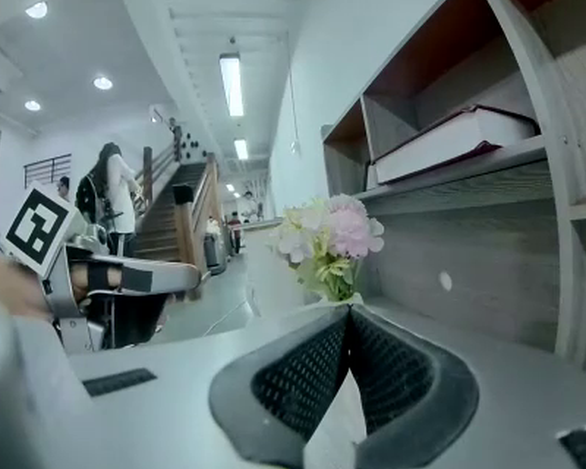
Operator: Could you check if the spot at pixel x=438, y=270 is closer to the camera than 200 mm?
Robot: no
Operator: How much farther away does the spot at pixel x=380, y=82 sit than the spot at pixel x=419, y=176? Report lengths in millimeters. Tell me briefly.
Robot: Around 73 mm, I think.
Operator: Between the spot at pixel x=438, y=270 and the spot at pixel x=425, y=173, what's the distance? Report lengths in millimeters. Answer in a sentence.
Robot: That's roughly 285 mm.
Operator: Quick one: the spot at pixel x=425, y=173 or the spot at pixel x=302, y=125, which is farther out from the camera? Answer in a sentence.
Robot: The spot at pixel x=302, y=125 is the farther one.
